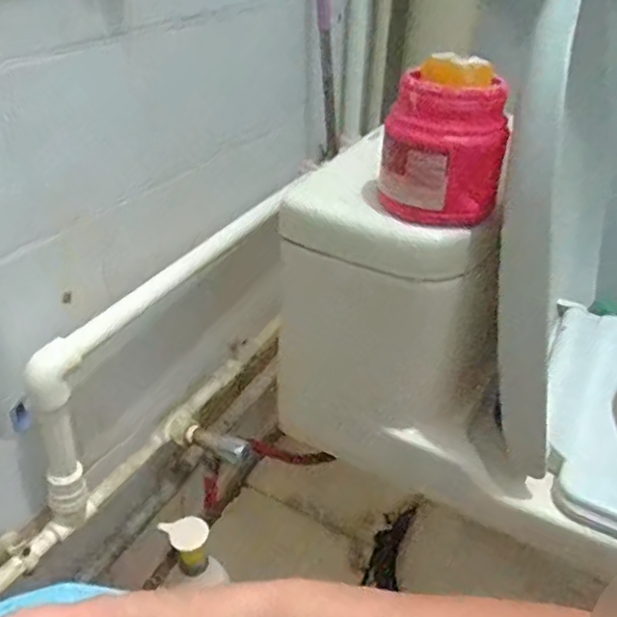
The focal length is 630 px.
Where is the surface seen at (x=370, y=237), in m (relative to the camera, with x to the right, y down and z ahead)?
(0.053, -0.061, 0.544)

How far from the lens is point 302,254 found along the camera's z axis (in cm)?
59.0

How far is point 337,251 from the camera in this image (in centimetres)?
56.6

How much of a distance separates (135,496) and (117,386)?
14.1cm

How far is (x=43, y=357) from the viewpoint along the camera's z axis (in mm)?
565

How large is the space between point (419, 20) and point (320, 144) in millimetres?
387

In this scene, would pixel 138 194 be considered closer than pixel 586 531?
No

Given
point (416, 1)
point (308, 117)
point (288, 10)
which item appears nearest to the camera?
point (288, 10)

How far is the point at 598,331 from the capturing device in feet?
2.428

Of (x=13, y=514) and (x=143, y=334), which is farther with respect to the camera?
(x=143, y=334)

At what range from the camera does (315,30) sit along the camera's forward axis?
835mm

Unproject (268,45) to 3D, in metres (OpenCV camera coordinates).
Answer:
(-0.056, -0.366, 0.883)

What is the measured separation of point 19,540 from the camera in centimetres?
65.2

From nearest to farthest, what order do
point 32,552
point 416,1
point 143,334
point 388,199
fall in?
point 388,199 < point 32,552 < point 143,334 < point 416,1

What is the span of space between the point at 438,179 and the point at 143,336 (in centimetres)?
40.2

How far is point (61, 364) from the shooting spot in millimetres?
572

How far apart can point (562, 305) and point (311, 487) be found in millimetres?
490

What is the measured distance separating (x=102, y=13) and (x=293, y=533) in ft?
2.657

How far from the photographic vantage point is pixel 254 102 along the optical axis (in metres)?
0.975

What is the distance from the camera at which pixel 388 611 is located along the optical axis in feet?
1.088

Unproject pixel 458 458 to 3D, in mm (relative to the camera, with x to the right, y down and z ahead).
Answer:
(144, 144, 608)

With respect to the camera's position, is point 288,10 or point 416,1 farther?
point 416,1

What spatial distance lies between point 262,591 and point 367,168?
43.6 cm
